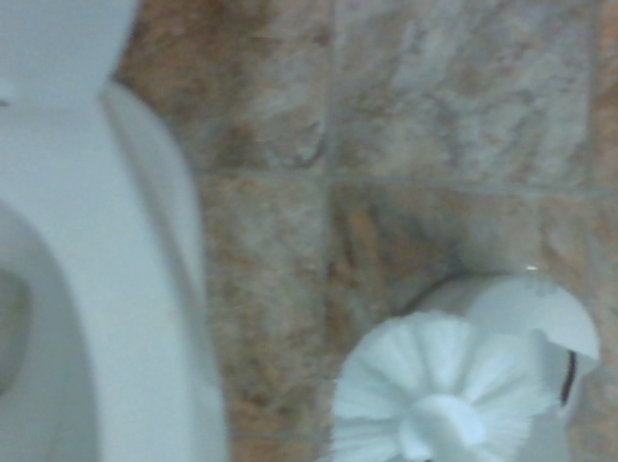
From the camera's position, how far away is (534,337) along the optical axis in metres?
0.69

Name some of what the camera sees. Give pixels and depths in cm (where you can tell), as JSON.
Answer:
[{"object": "holder", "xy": [552, 339], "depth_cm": 68.5}, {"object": "bristles", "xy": [435, 417]}]

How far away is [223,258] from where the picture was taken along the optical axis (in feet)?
2.88

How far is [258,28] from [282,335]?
0.760 ft

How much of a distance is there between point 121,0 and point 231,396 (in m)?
0.49

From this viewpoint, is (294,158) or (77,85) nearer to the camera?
(77,85)

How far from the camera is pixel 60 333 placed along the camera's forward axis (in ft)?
2.25

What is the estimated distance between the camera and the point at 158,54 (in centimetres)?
90.6

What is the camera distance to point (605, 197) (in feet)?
2.88

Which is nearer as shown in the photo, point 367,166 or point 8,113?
point 8,113

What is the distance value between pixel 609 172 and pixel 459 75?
0.430ft

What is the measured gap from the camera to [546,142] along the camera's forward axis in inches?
34.86

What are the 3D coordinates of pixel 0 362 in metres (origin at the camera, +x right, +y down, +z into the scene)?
(-0.200, 0.086, 0.776)

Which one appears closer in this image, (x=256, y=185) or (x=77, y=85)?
(x=77, y=85)

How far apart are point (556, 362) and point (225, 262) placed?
0.26 m

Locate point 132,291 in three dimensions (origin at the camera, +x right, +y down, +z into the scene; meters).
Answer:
(-0.076, 0.026, 0.516)

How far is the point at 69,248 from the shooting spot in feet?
1.71

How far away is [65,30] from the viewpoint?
16.90 inches
